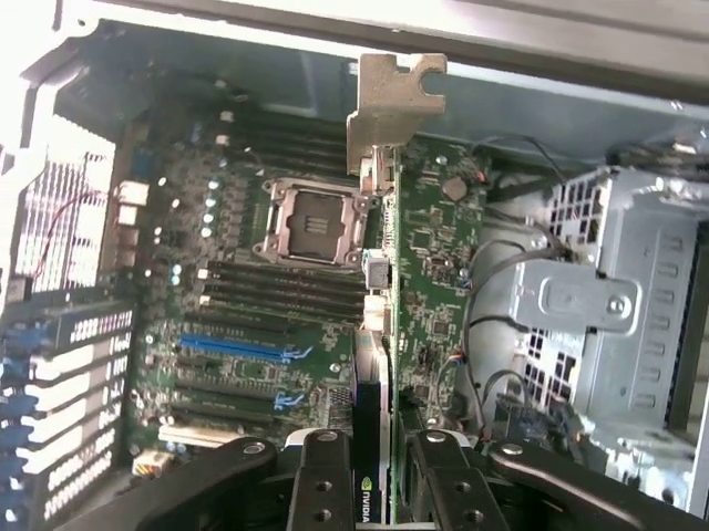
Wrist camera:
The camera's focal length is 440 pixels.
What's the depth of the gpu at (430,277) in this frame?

approximately 38.5 centimetres

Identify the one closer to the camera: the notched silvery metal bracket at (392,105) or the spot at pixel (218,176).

the notched silvery metal bracket at (392,105)

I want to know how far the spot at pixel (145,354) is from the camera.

approximately 38.3 centimetres

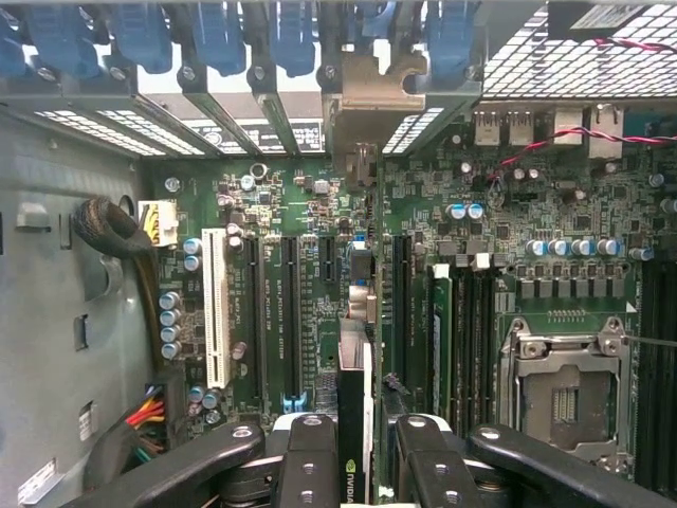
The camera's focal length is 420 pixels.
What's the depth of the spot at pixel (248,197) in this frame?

approximately 23.0 centimetres

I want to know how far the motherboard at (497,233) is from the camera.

approximately 23.3 centimetres

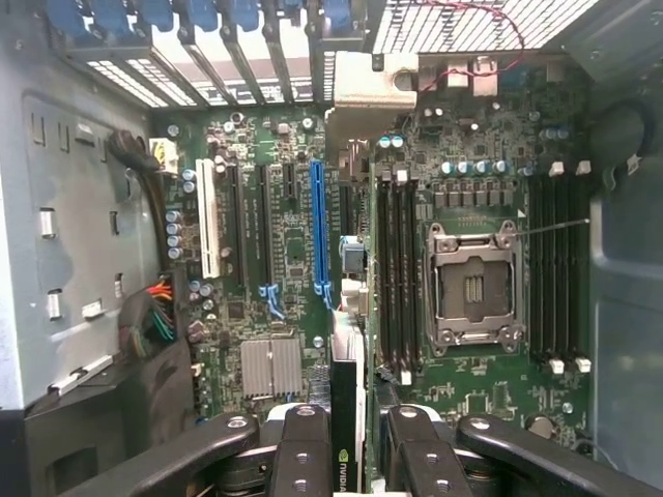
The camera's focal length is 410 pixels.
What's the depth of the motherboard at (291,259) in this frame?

approximately 30.9 centimetres

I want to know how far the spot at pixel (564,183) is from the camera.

approximately 30.3 centimetres

